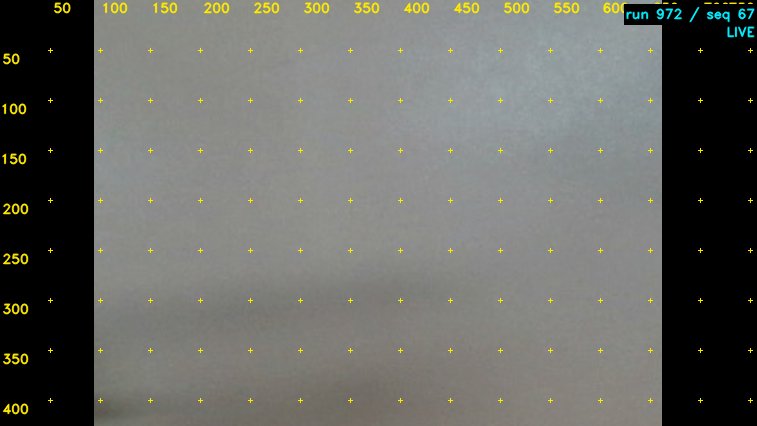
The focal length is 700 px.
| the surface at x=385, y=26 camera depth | 23.0 inches |
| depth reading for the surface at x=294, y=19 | 23.3 inches |
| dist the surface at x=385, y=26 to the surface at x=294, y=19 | 2.9 inches |
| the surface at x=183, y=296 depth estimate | 24.3 inches |
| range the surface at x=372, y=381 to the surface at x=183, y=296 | 7.0 inches |
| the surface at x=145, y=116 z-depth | 24.1 inches |
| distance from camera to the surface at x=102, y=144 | 24.3 inches |
